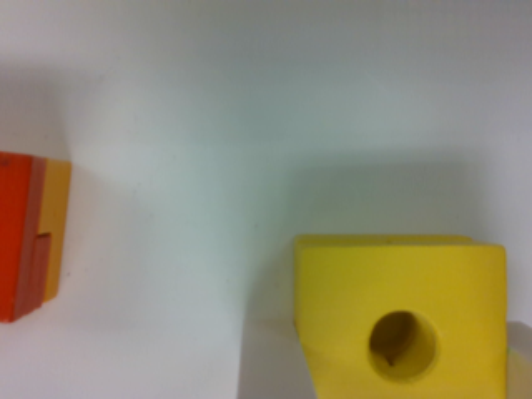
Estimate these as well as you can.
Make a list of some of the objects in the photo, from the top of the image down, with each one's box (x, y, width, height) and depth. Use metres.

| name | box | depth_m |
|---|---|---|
| red and yellow block | [0, 151, 71, 172] | 0.123 |
| yellow block with hole | [38, 160, 33, 141] | 0.137 |
| yellow block with hole | [294, 236, 213, 163] | 0.119 |

